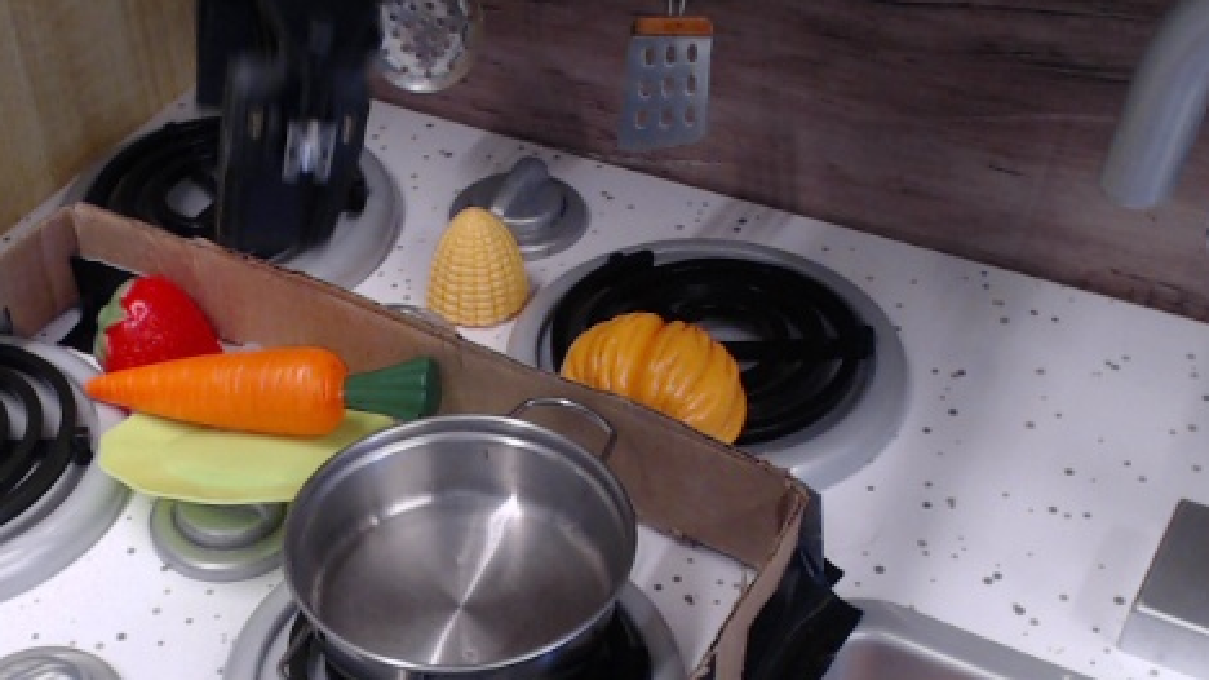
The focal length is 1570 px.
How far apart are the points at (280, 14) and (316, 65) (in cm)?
1.8
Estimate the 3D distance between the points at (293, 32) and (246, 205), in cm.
5.2
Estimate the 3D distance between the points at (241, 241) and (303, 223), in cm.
1.6
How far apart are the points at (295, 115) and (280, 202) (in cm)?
4.0
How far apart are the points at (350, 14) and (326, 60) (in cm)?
1.8
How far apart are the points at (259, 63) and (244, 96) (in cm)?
1.8
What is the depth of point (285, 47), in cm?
32.2
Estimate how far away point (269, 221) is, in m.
0.372
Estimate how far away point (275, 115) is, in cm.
33.7
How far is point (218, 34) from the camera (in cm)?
39.9
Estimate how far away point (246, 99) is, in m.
0.334
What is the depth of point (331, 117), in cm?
34.1
